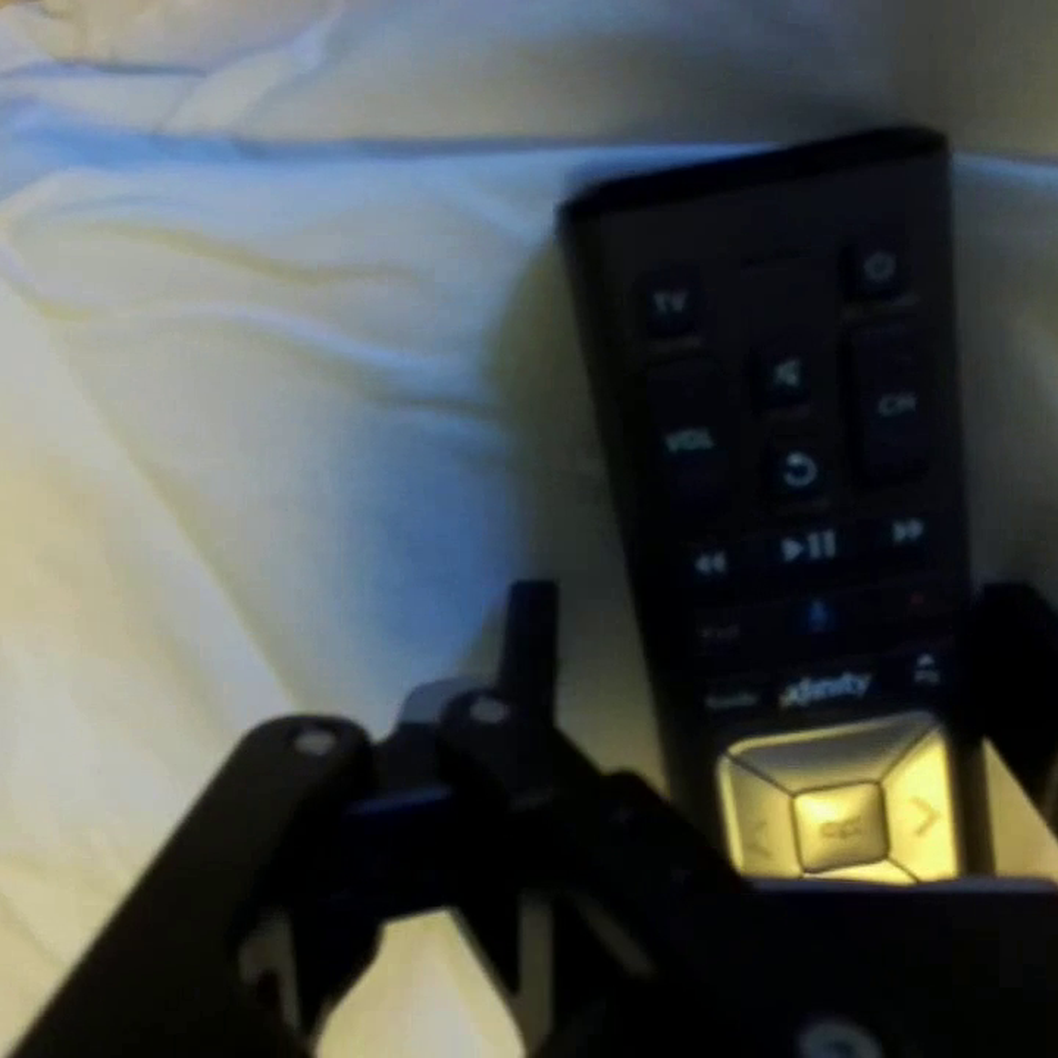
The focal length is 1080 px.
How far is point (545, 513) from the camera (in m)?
0.16
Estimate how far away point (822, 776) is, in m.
0.15
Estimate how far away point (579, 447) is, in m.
0.16
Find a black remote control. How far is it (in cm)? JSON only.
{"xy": [758, 266], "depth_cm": 12.9}
